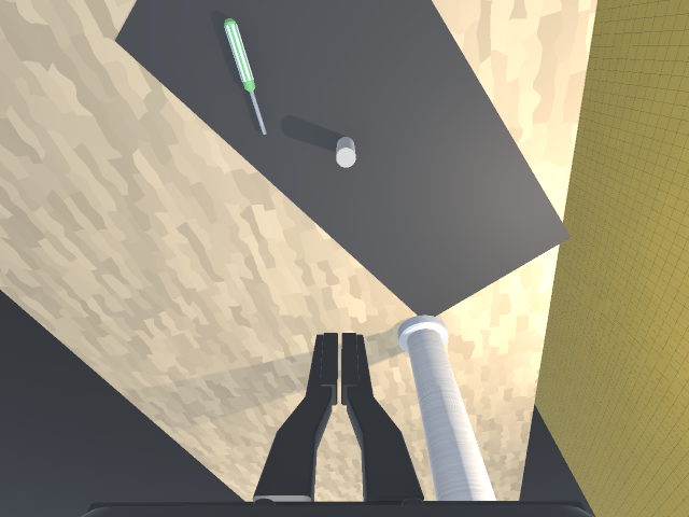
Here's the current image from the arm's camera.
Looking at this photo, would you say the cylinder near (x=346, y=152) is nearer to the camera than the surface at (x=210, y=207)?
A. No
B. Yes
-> B. Yes
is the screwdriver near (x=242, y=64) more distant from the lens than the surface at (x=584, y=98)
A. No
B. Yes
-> A. No
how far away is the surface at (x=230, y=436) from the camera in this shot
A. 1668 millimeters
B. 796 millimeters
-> B. 796 millimeters
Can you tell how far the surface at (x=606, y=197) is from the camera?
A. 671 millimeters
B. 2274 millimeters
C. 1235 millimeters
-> A. 671 millimeters
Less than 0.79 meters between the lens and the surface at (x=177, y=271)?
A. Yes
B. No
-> A. Yes
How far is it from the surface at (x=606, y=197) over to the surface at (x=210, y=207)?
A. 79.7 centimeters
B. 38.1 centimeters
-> A. 79.7 centimeters
